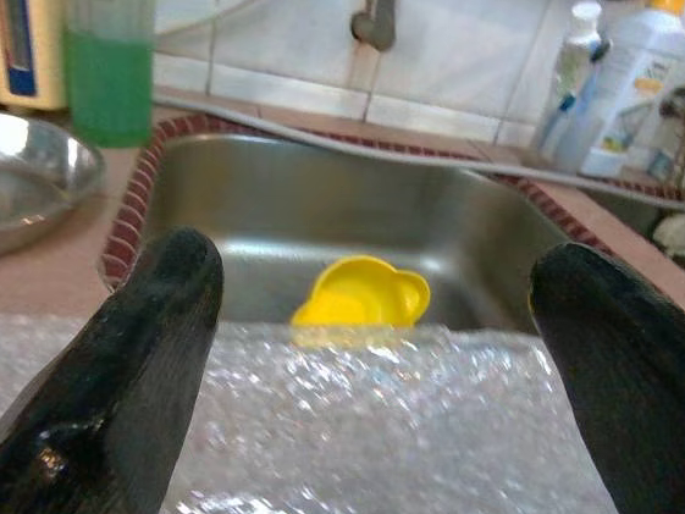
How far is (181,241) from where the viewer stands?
9.3 cm

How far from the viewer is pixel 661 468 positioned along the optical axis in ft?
0.220

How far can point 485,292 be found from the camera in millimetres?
581

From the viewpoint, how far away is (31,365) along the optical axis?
18.1 centimetres

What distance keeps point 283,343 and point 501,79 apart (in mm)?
532

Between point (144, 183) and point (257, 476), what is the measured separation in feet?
0.852

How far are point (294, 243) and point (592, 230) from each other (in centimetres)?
31.7

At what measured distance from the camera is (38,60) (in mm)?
345

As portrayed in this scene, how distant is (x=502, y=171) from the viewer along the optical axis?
0.564m

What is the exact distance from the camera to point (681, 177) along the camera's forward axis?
2.247 feet

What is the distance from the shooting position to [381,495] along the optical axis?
17.0cm

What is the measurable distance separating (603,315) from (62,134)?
341mm

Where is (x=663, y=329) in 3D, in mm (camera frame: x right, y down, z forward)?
(45, 10, 69)

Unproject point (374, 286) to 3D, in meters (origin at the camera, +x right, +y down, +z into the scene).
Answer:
(0.032, 0.029, 0.495)

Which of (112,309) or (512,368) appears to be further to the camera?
(512,368)

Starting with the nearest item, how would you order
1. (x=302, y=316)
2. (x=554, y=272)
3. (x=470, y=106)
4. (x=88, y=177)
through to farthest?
(x=554, y=272) < (x=88, y=177) < (x=302, y=316) < (x=470, y=106)

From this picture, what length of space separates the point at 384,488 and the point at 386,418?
3.0 cm

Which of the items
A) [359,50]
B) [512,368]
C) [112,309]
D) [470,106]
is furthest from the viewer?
[470,106]

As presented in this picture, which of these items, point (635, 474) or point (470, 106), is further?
point (470, 106)

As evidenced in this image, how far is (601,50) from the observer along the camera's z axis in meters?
0.494

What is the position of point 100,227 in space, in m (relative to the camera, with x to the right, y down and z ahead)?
(-0.146, -0.018, 0.296)

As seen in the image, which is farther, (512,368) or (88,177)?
(88,177)
